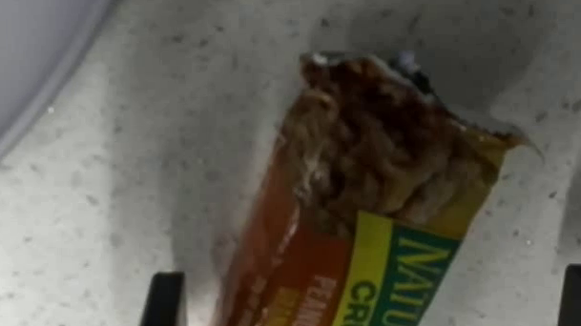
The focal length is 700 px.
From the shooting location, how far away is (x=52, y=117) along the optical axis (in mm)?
146

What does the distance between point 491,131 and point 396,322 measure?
0.147ft

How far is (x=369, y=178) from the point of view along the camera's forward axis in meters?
0.14

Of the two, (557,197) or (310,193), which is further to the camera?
(557,197)

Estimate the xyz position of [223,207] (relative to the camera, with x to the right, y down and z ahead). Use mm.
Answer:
(-16, 10, 161)

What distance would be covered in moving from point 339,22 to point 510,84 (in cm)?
4.3

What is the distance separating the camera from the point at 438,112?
138 mm

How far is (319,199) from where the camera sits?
13.7 cm

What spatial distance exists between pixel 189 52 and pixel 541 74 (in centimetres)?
8.0

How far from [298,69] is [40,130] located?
5.7 cm

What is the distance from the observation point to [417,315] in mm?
151

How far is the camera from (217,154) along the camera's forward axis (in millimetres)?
156

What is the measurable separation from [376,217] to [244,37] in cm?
4.7

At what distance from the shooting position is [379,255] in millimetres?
143

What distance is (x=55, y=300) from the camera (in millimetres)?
161

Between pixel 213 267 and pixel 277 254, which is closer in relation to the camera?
pixel 277 254

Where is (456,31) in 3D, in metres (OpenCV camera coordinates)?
(0.036, -0.028, 0.156)

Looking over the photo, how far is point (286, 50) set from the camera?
0.495ft

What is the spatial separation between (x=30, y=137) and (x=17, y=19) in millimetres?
28

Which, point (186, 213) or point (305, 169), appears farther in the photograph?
point (186, 213)

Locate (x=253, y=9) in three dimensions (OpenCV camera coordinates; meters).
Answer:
(-0.008, -0.032, 0.147)
